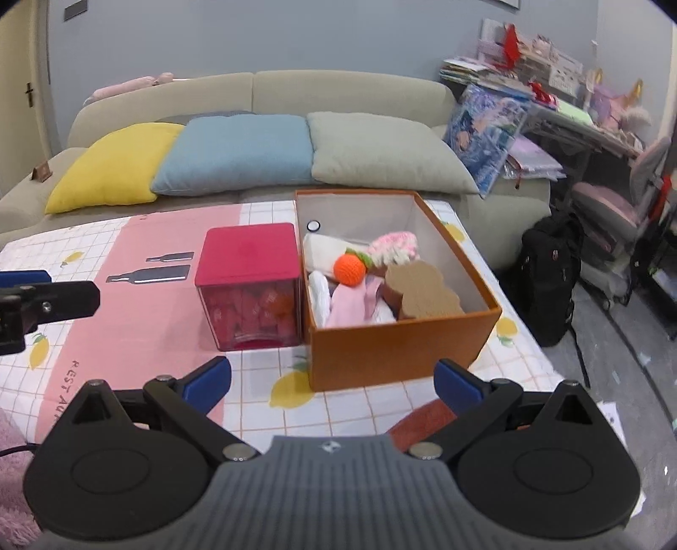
How far back from the lens is the red cube box at column 250, row 281? (Unit: m) Just the number.
=> 0.327
How far back from the lens is the brown block at column 423, row 294? (Unit: m) Just the number.
=> 0.365
How far back from the lens is the sofa at column 339, row 91? (Unit: m) Just the number.
=> 1.207
How far back from the lens is the orange ball at column 349, row 273? (Unit: m) Just the number.
=> 0.398
How far back from the lens is the surface at column 159, row 108? (Unit: m) Just the number.
=> 1.092
